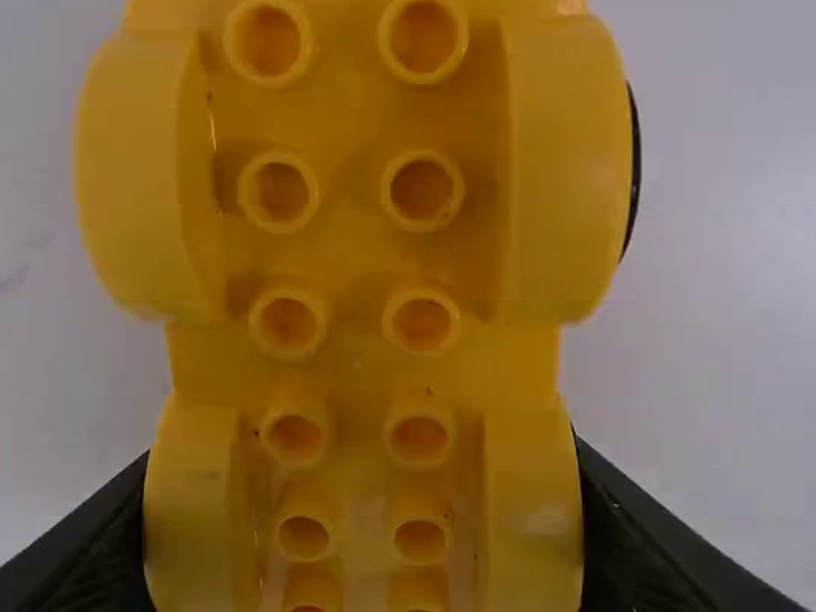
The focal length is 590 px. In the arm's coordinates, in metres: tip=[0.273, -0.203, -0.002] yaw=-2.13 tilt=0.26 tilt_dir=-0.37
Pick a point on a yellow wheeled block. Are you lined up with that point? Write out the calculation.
Yellow wheeled block: pixel (356, 254)
Spot straight below the gripper: (363, 470)
Error right in the picture ≈ 0.000 m
Error up in the picture ≈ 0.039 m
Picture right, in the arm's axes = (cos(yaw), sin(yaw)) = (cos(-2.13), sin(-2.13)) = (-0.531, -0.848)
Picture up, in the arm's axes = (-sin(yaw), cos(yaw)) = (0.848, -0.531)
Move = error right * picture right + error up * picture up = 0.000 * (-0.531, -0.848) + 0.039 * (0.848, -0.531) = (0.033, -0.021) m
New position = tip + move = (0.273, -0.203) + (0.033, -0.021) = (0.306, -0.224) m
Distance to move = sqrt(0.033^2 + (-0.021)^2) = 0.039 m
Lined up (within 0.02 m)? 0.039 >= 0.02, so no
